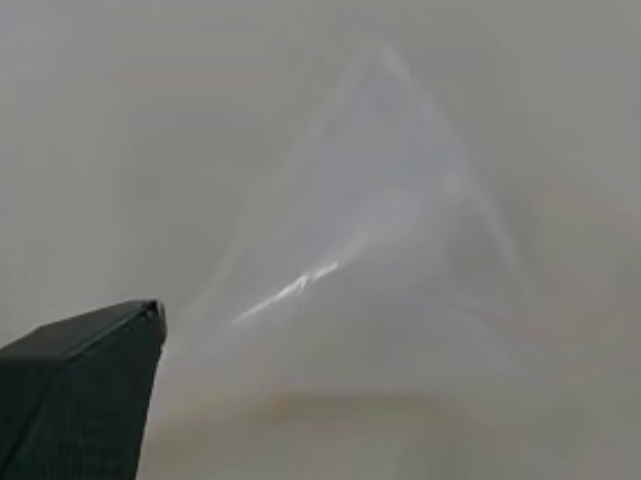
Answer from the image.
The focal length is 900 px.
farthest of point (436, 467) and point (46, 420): point (436, 467)
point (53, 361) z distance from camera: 7.4 cm
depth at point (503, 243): 14.3 cm
